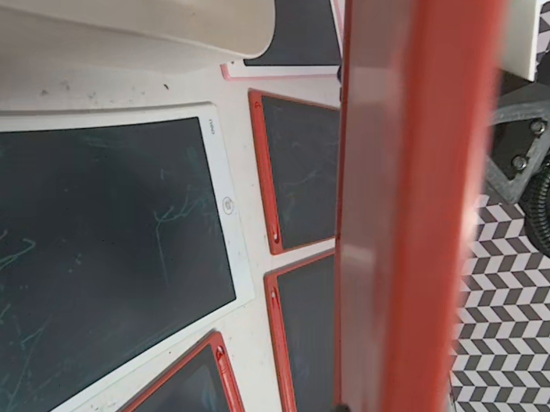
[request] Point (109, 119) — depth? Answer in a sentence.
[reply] I'd say 338 mm.
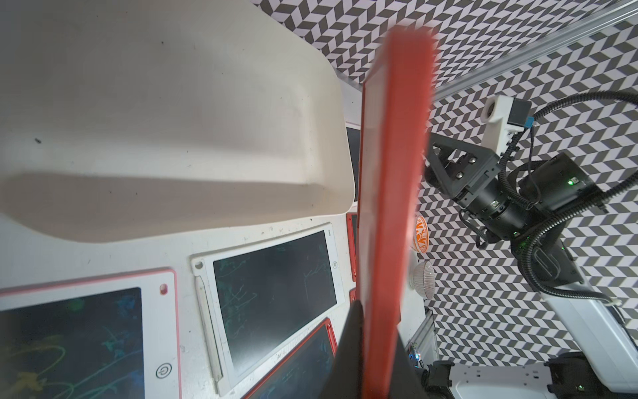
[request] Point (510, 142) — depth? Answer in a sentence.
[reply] I'd say 287 mm.
